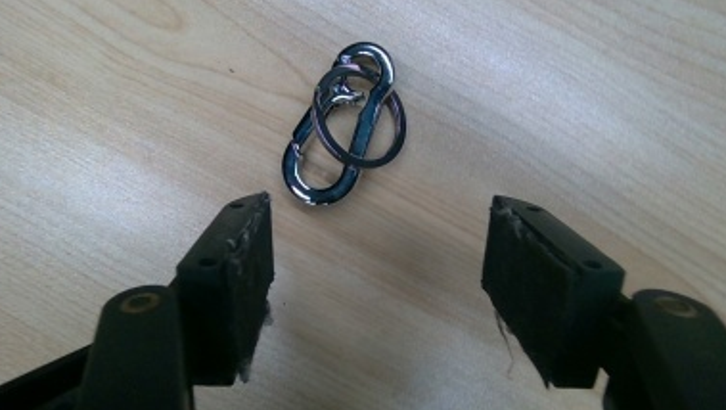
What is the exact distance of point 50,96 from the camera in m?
0.121

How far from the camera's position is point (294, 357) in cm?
12.8

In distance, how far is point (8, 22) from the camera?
119 mm

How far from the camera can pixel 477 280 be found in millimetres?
129

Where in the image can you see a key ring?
(343,125)

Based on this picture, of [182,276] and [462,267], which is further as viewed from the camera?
[462,267]

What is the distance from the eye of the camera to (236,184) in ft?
0.408

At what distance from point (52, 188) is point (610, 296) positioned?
0.479 ft

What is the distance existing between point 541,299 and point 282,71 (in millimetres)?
93

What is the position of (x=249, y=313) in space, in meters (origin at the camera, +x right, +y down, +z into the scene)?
(-0.021, 0.020, 0.076)

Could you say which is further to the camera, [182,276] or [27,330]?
[27,330]

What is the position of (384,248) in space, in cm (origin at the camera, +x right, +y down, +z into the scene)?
(0.6, 1.3, 12.7)

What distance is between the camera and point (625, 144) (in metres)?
0.129

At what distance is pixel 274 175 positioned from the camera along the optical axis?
125mm

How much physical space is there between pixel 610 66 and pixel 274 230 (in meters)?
0.112

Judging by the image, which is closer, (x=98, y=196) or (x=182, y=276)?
(x=182, y=276)

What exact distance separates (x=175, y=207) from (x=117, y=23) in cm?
5.7

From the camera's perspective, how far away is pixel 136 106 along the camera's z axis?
0.122 meters
